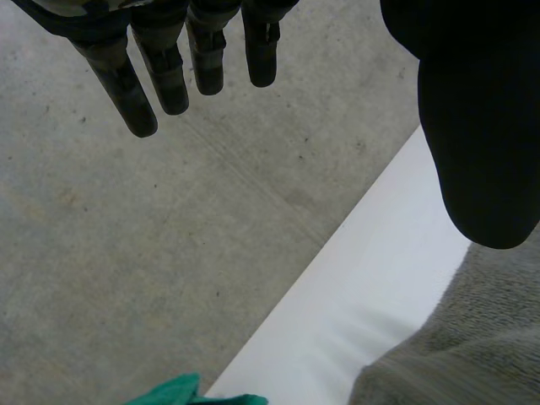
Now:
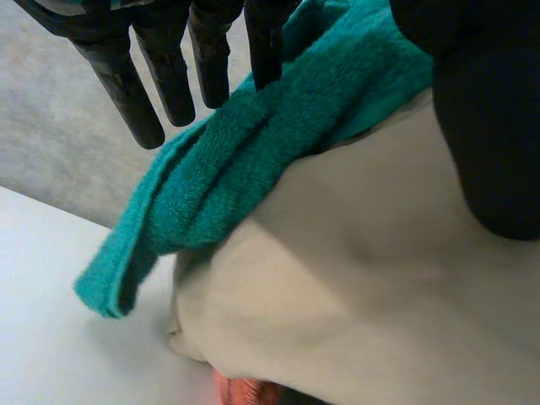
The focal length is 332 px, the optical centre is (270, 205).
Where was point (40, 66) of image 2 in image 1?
[14, 271]
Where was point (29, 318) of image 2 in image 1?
out of view
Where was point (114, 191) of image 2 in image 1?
[30, 389]
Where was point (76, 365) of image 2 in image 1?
out of view
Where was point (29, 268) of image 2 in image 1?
out of view
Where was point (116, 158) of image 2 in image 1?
[46, 358]
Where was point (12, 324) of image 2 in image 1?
out of view
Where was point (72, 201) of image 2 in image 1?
out of view
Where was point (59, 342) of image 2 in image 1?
out of view
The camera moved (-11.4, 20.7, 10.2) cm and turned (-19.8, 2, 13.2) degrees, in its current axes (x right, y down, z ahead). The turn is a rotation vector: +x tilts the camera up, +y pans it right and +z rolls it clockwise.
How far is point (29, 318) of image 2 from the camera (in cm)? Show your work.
In image 1: out of view, so can't triangulate
Estimated depth ≈ 32.4 cm
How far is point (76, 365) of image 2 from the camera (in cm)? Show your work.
In image 1: out of view, so can't triangulate
Estimated depth ≈ 31.0 cm
